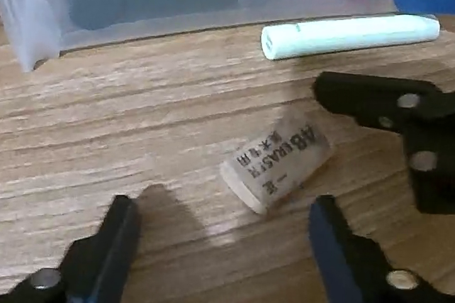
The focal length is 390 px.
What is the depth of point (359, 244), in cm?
8.8
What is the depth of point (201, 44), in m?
0.181
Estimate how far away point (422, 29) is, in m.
0.193
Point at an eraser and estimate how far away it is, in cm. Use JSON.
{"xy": [276, 166], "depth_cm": 13.7}
